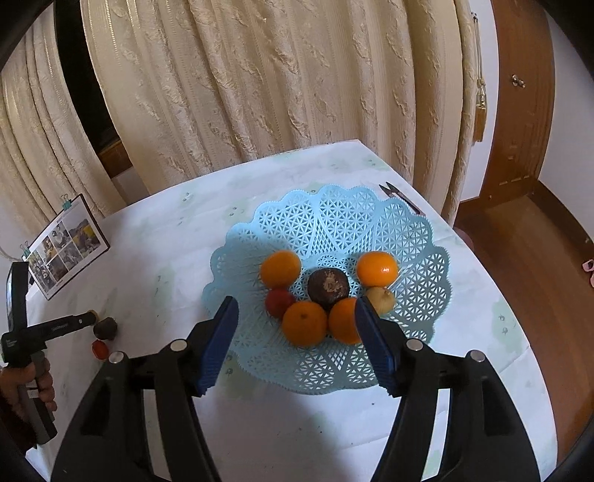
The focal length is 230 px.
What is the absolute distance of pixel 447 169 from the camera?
69.8 cm

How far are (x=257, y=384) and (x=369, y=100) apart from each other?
0.714 metres

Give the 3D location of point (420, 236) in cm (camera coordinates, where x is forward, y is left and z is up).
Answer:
(19.7, -12.1, 0.7)

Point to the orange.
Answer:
[304,323]

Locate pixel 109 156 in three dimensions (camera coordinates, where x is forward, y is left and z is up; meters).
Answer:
(0.568, 0.660, 0.312)

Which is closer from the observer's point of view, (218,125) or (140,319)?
(140,319)

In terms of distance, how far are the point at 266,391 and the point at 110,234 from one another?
513 millimetres

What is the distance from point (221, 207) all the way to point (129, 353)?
27.4 cm

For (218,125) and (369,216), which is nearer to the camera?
(369,216)

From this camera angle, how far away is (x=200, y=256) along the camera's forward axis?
301mm

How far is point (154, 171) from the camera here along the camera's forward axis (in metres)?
0.597

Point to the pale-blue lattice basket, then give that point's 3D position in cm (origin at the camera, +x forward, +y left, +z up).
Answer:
[371,223], at (24.4, -8.5, 2.3)

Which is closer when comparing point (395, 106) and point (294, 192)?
point (294, 192)

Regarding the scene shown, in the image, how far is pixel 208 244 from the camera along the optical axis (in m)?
0.316

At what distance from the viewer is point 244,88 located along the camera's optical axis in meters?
0.547

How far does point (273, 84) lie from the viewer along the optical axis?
1.686 ft

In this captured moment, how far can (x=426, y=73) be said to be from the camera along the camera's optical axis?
0.495 m

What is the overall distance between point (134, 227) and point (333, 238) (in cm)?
41.7

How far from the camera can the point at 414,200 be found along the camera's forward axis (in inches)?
11.81
